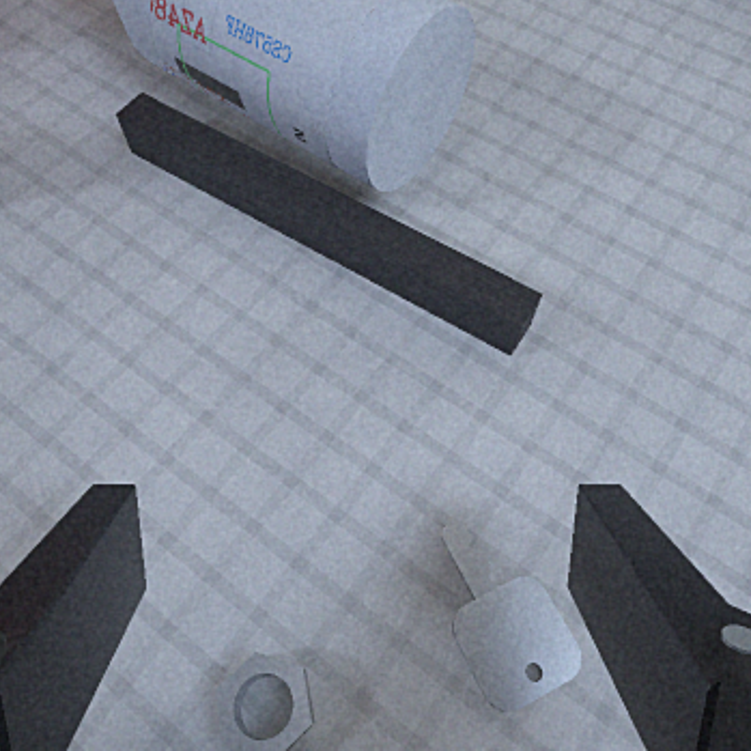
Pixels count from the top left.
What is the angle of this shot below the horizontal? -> approx. 63°
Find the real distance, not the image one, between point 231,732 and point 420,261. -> approx. 5 inches
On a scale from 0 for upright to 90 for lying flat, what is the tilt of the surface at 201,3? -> approx. 40°
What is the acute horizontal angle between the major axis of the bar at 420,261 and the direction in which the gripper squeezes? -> approx. 33°
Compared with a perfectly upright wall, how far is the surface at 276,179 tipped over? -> approx. 90°
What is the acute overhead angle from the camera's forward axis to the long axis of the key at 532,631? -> approx. 27°
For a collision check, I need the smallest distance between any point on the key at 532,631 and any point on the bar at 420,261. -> approx. 2 inches
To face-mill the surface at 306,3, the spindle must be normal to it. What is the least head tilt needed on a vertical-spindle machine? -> approx. 24°
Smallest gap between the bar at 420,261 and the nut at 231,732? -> approx. 4 inches
